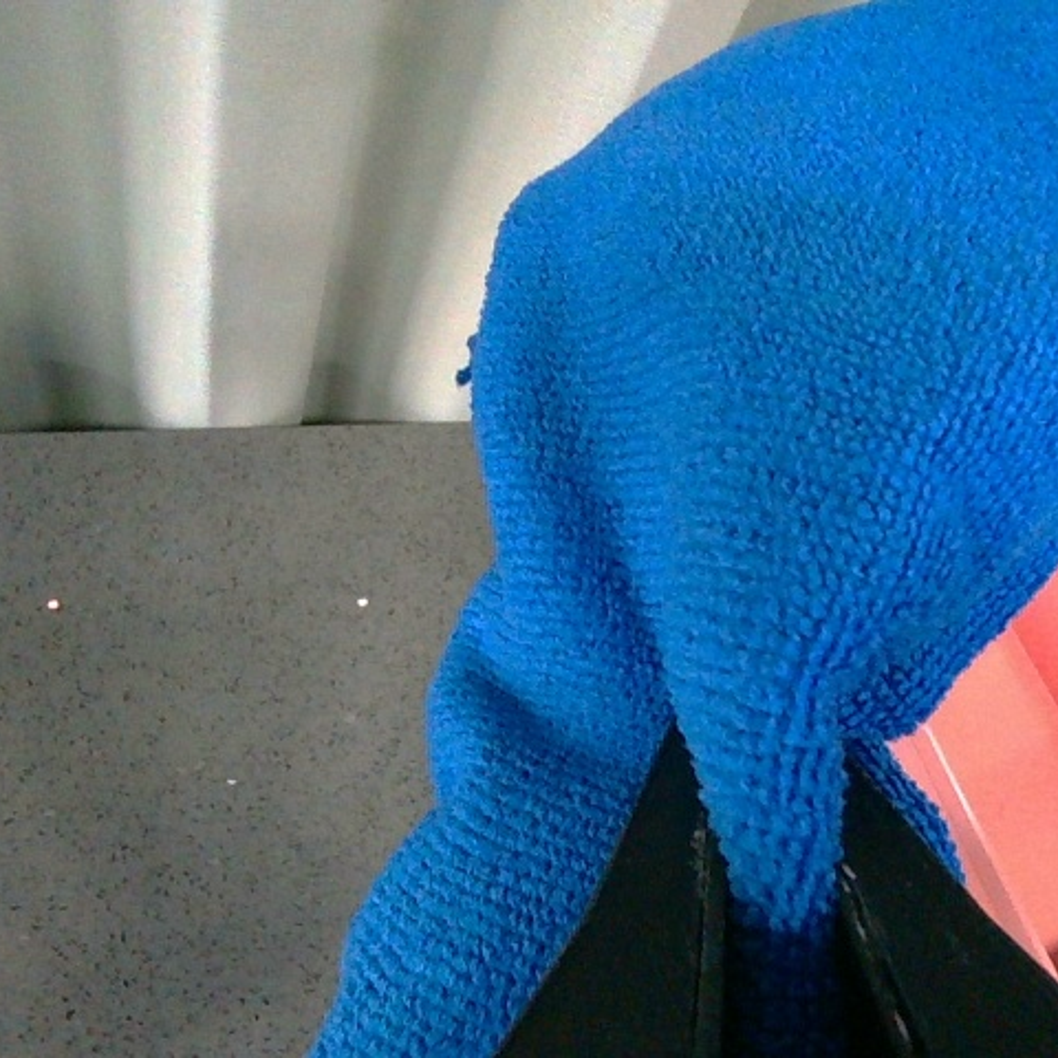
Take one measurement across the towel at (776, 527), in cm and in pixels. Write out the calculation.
Actual size ≈ 7.5 cm
Edges: (479, 451), (1034, 594)
Size in pixels = sqrt((1034 - 479)^2 + (594 - 451)^2) = 573 px
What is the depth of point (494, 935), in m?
0.095
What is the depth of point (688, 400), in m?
0.101
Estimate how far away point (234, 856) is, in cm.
38.2
